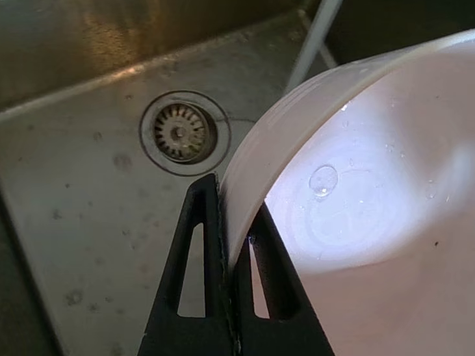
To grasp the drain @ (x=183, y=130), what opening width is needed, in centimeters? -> about 11.3 centimeters
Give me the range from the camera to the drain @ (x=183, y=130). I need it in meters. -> about 0.533 meters
